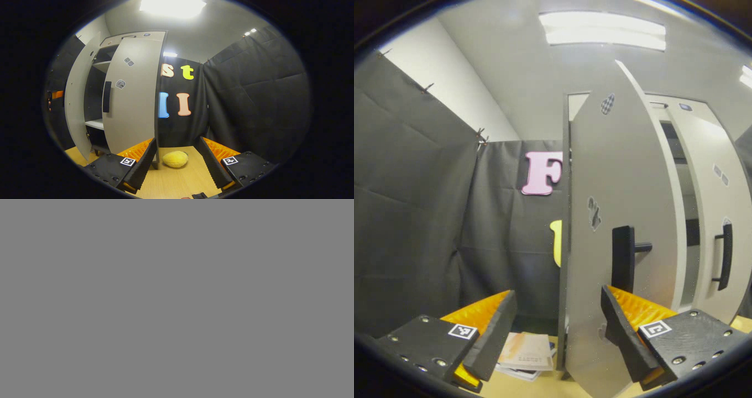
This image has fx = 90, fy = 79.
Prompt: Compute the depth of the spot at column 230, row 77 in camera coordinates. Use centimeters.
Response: 74.1 centimeters

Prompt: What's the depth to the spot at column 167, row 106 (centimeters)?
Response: 96.2 centimeters

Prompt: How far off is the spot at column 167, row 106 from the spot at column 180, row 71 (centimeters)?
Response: 53.3 centimeters

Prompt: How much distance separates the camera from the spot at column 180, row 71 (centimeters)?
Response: 107.7 centimeters

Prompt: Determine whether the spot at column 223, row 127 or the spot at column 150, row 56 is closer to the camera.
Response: the spot at column 150, row 56

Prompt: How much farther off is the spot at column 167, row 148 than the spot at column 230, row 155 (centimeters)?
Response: 78.4 centimeters

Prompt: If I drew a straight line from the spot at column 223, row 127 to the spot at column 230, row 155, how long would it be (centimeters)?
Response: 88.7 centimeters

